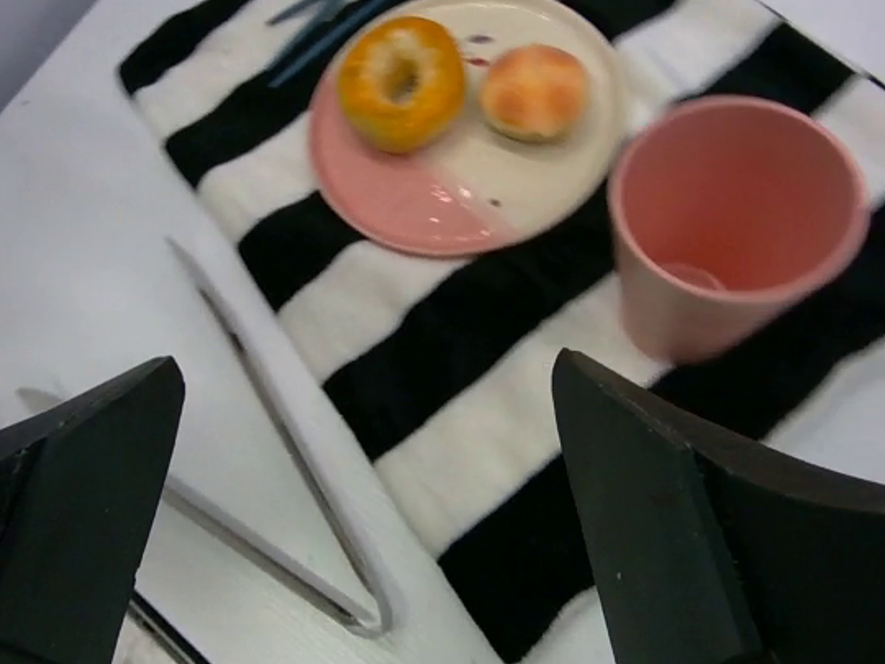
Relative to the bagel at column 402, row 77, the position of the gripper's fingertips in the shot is lower.
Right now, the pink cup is 22 centimetres from the gripper tips.
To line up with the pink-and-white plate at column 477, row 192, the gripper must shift right.
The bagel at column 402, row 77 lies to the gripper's right.
